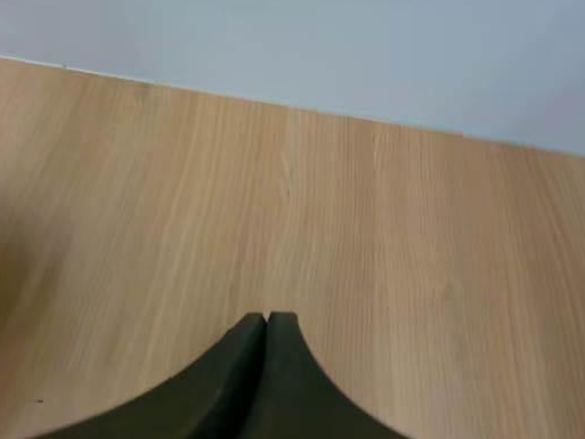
Which is more close to camera, the spot at [367, 252] or the spot at [79, 367]?

spot at [79, 367]

how far the spot at [367, 252] from the spot at [565, 59]
Give it in cm. Round it. Digits only.

22

Of the spot at [511, 105] and the spot at [326, 3], which is a longer way from the camera?

spot at [511, 105]

Guess how far the spot at [219, 320] is from the lens. Give it in cm. Round it. Digits only.

31

